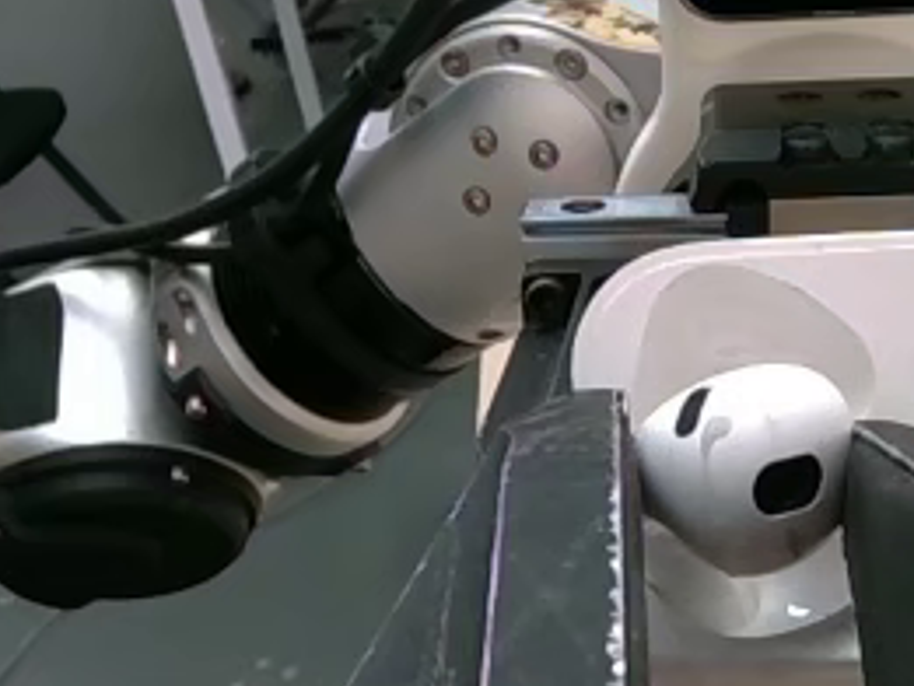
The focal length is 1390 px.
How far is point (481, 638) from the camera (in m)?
0.07
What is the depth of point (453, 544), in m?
0.08
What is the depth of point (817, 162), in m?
0.16
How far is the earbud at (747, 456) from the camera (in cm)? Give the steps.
Actual size ≈ 1.5 cm
Edge pixels: (734, 371), (766, 572)
Size in the image = sqrt((766 - 734)^2 + (572 - 371)^2) = 204 px
Depth = focal length * actual size / size in the image = 1390 * 1.5 / 204 = 10.2 cm
